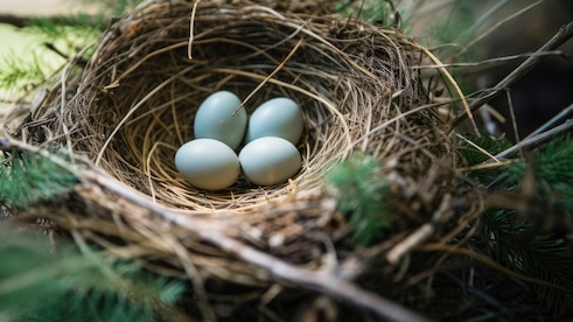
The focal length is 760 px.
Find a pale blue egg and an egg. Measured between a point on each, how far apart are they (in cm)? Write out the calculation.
Pale blue egg: pixel (208, 163), depth ≈ 34.6 cm
Egg: pixel (270, 160), depth ≈ 34.4 cm
Difference in the image plane ≈ 2.8 cm
Depth difference = 34.6 - 34.4 = 0.2 cm
Distance = √(difference in the image plane² + depth difference²) = √(2.8² + 0.2²) = 2.8 cm
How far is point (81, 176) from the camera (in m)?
0.284
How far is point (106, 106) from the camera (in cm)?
35.7
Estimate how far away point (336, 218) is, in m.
0.267
